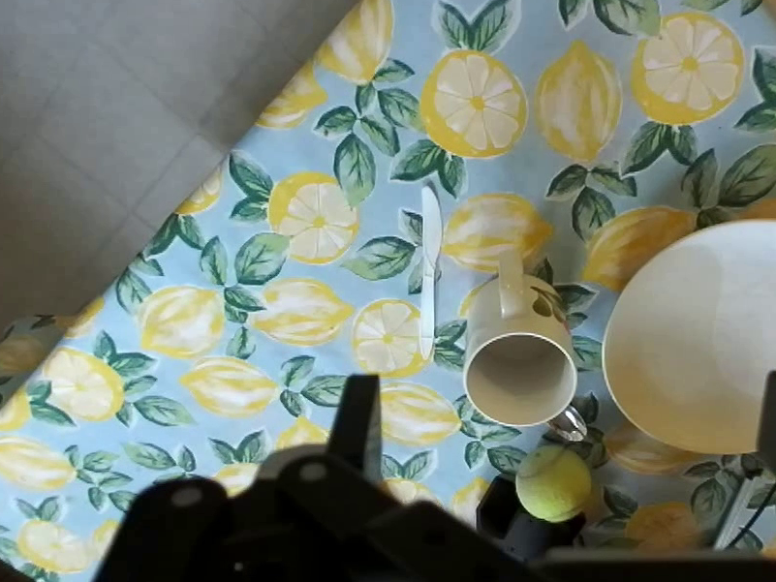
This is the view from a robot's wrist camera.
[request] Please work out how wide the tennis ball is. Measure in cm.
[reply] About 6.4 centimetres across.
[request] Tell me the distance between the mug near <520, 371> and the tennis ball near <550, 477>. Measure in cm.
[reply] Best guess: 10.3 centimetres.
